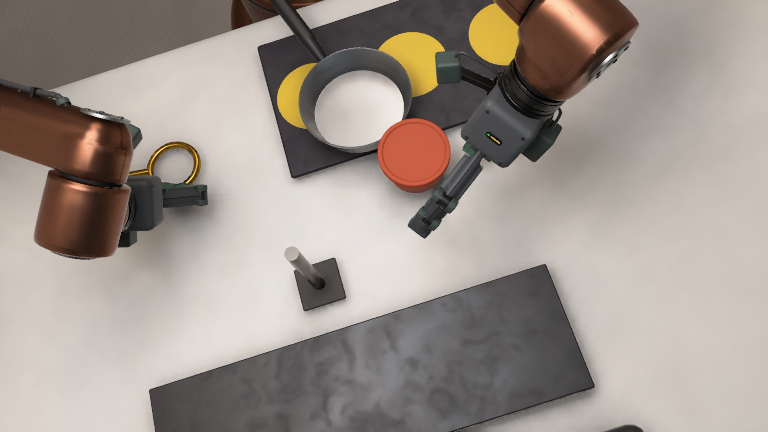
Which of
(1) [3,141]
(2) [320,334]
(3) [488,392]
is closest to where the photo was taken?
(1) [3,141]

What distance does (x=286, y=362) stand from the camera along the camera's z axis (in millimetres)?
766

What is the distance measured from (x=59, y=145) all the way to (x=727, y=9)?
0.844 metres

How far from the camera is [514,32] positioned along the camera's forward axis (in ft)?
2.917

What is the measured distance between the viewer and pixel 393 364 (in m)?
0.750

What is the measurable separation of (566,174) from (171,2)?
1.530m

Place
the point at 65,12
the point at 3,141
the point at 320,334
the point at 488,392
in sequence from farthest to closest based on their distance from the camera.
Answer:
the point at 65,12
the point at 320,334
the point at 488,392
the point at 3,141

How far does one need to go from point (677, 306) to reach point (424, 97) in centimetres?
41.0

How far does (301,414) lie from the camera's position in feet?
2.441

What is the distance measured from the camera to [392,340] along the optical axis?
76.0 centimetres

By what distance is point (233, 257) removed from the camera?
2.765 feet

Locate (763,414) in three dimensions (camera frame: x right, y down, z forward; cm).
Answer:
(41.5, 21.7, 70.6)

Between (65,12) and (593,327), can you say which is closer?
(593,327)

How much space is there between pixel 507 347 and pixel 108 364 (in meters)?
0.496

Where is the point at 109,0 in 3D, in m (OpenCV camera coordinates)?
(-0.837, -0.657, 1.970)

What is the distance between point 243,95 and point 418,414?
503 mm

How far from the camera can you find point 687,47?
2.834 feet

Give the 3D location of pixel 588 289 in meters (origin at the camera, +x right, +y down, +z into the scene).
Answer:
(0.245, 0.088, 0.774)

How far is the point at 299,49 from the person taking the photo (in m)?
0.924

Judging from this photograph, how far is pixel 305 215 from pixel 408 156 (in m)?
0.161

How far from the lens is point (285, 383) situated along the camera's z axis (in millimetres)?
758

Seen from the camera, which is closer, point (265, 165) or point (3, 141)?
point (3, 141)

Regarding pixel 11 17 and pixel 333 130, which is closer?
pixel 333 130
